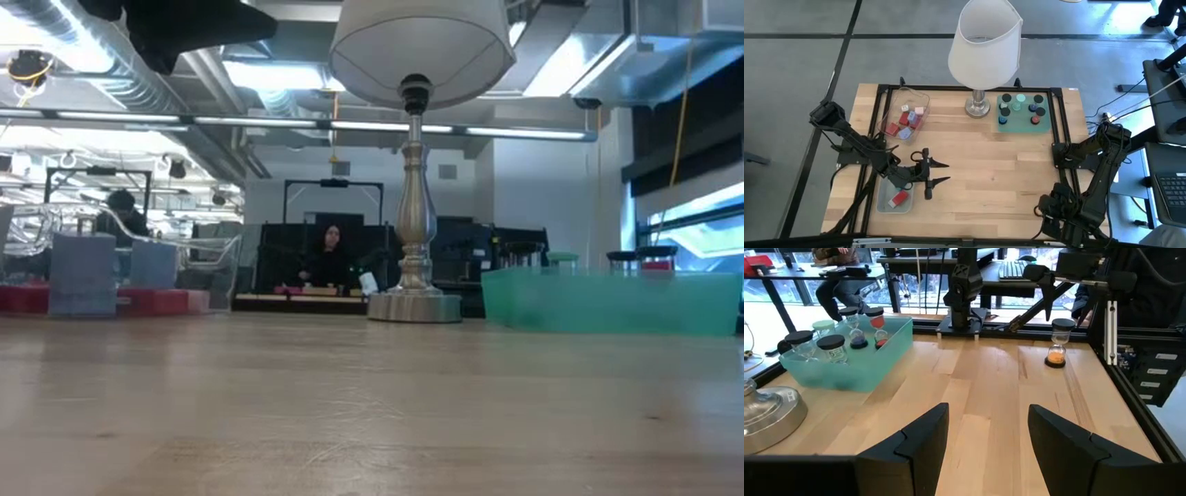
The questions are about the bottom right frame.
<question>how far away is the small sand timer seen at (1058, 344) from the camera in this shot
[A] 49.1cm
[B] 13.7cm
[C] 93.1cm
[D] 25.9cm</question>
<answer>A</answer>
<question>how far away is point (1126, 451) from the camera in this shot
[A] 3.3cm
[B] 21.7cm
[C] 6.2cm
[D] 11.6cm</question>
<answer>C</answer>
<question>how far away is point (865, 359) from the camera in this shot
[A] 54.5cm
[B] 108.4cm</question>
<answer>A</answer>
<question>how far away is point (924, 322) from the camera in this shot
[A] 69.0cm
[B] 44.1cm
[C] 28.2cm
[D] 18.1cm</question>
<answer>A</answer>
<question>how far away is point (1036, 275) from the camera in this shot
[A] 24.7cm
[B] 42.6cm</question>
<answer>B</answer>
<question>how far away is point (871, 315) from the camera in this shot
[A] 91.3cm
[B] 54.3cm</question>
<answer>B</answer>
